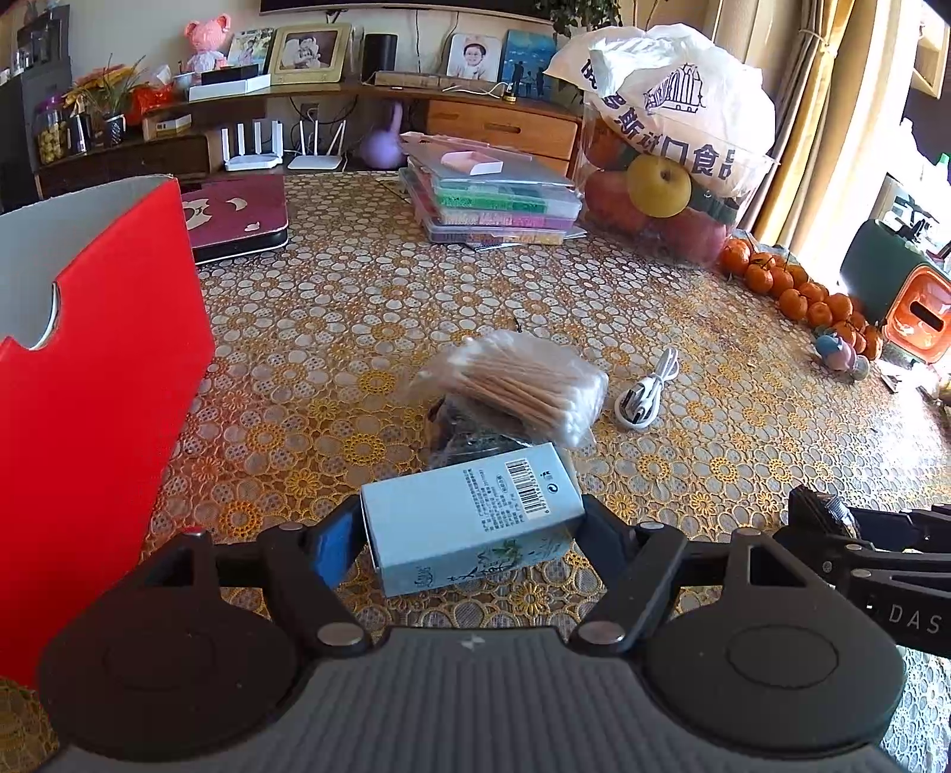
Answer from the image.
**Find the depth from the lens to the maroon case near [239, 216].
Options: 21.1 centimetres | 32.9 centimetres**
32.9 centimetres

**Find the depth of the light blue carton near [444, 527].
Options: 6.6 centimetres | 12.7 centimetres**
12.7 centimetres

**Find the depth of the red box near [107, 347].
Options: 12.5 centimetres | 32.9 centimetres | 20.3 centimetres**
12.5 centimetres

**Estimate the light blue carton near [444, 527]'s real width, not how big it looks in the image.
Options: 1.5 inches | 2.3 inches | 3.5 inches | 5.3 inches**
1.5 inches

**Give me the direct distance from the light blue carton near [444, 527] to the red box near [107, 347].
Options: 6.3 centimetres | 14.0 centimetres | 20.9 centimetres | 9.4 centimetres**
14.0 centimetres

